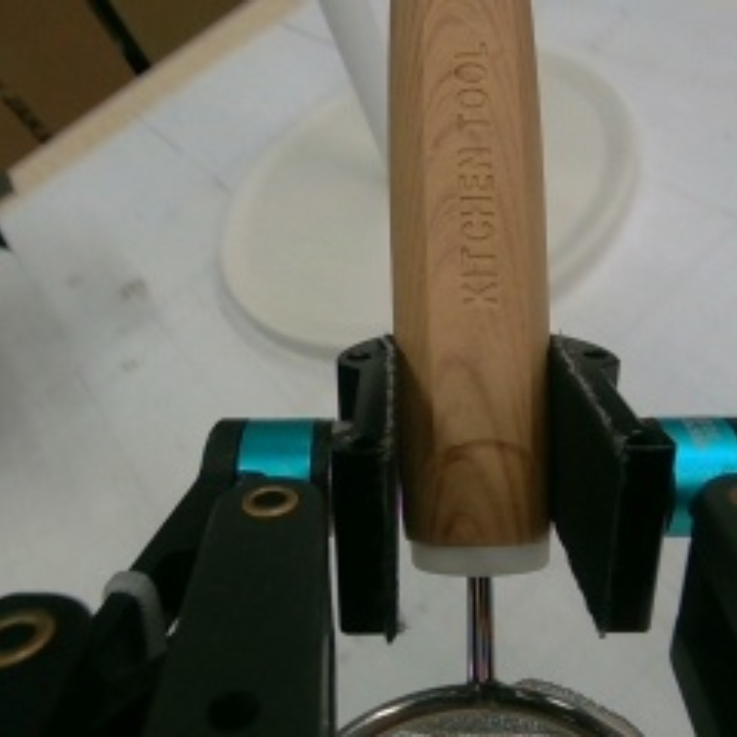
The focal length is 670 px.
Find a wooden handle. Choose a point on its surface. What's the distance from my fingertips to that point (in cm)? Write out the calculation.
Where the fingertips would meet: at (455, 406), depth ≈ 11.2 cm
Wooden handle: at (468, 207), depth ≈ 10.3 cm
Forward = object depth − fingertip depth = 10.3 − 11.2 = -0.9 cm
Right of the fingertips ≈ 0.1 cm
Down from the fingertips ≈ -3.1 cm
Straight-line distance = √(forward² + right² + down²) = √((-0.9)² + 0.1² + (-3.1)²) = 3.2 cm
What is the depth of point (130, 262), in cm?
38.3
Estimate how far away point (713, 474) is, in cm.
7.5
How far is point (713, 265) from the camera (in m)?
0.254
